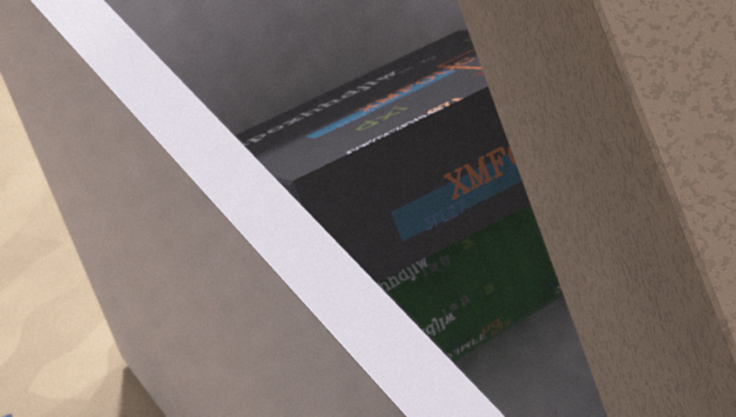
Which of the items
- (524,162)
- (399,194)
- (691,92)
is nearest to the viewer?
(691,92)

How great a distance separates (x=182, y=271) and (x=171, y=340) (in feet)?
0.207

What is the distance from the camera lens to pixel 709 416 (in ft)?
0.898

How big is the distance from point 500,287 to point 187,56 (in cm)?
10.1

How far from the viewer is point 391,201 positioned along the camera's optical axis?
403 millimetres

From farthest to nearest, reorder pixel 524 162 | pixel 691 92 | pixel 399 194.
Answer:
pixel 399 194 > pixel 524 162 > pixel 691 92

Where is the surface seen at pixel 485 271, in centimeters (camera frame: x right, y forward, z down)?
(3.0, 47.8, 1.6)

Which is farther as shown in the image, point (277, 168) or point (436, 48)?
point (436, 48)

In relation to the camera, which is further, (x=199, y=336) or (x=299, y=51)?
(x=299, y=51)

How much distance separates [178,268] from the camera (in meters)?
0.385

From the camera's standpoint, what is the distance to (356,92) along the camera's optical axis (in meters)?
0.462

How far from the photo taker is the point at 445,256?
0.475m

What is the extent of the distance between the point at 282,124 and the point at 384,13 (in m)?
0.063

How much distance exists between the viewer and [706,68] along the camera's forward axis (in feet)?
0.886

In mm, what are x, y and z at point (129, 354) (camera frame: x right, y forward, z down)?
(-67, 520, 41)

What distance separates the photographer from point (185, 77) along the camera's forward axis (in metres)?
0.481

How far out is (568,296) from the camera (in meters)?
0.352

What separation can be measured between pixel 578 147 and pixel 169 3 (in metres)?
0.182

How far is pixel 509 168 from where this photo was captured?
413mm

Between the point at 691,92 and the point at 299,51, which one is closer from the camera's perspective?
the point at 691,92

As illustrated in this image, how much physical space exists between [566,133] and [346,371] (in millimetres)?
57

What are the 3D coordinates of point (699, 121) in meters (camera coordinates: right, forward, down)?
(0.048, 0.267, -0.013)

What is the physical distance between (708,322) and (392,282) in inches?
8.44
